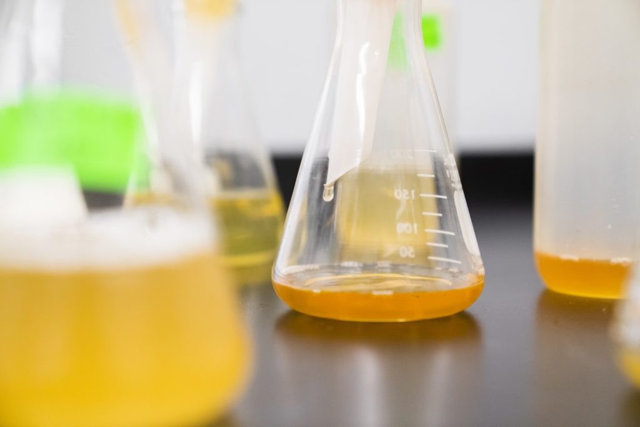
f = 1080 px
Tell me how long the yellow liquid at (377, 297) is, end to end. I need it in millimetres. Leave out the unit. 79
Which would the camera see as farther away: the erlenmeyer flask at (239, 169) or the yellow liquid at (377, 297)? erlenmeyer flask
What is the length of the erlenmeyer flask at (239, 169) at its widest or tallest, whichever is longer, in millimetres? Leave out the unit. 137
